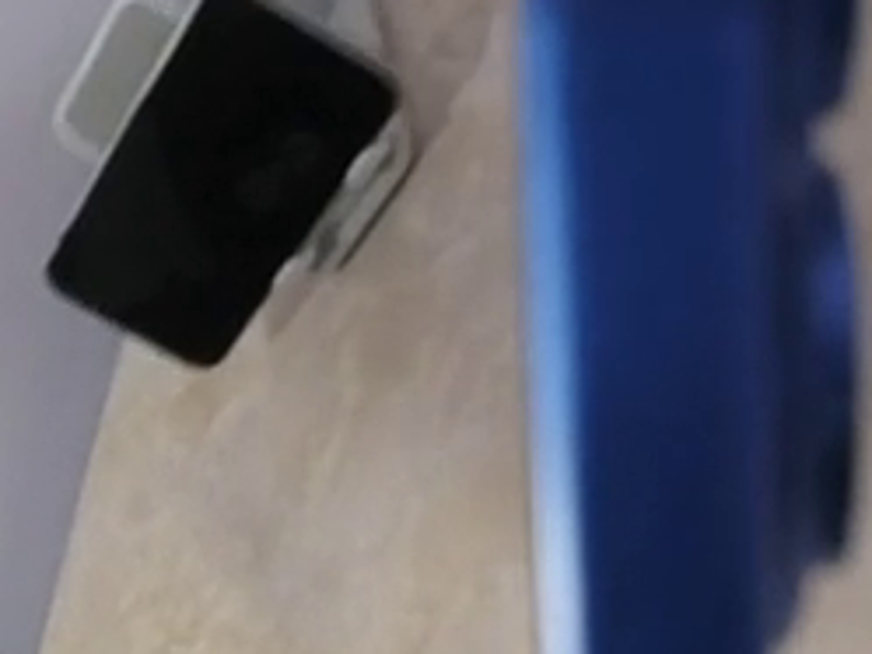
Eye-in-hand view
A grasp on the dark phone at pixel [225, 169] requires a jaw opening of about 0.070 metres.
